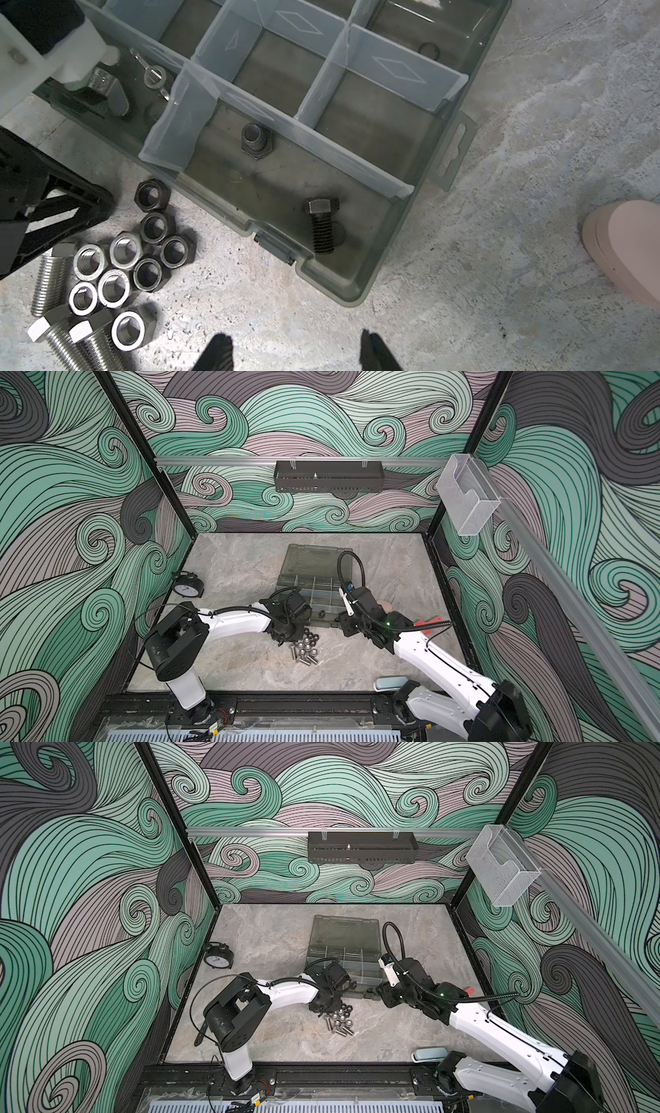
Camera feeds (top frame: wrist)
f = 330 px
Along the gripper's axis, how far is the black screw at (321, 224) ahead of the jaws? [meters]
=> 0.110 meters
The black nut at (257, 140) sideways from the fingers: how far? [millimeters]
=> left by 20 millimeters
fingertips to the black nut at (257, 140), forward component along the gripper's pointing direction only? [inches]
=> 5.3 inches
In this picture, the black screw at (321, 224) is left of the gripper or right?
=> right
